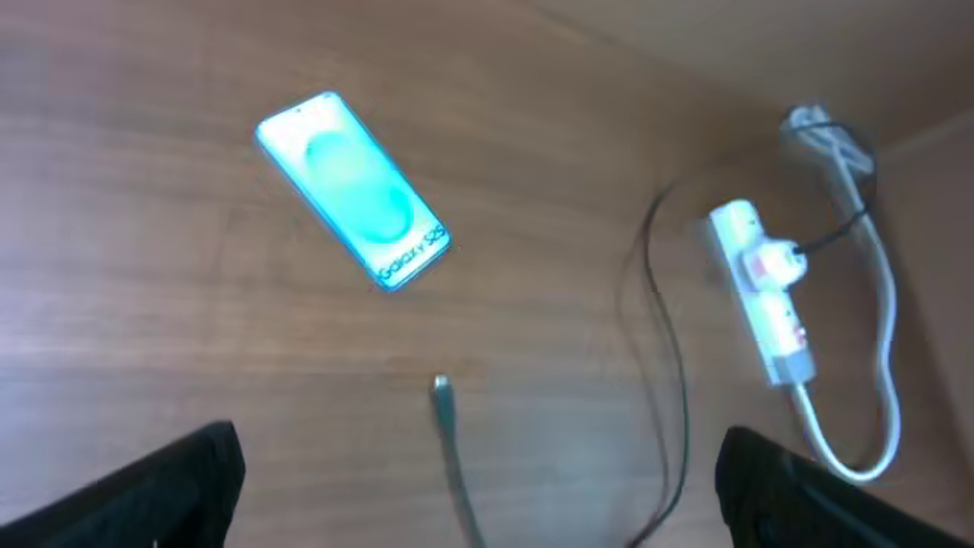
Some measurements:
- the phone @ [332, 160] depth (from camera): 34.8 cm.
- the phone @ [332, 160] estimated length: 14.6 cm.
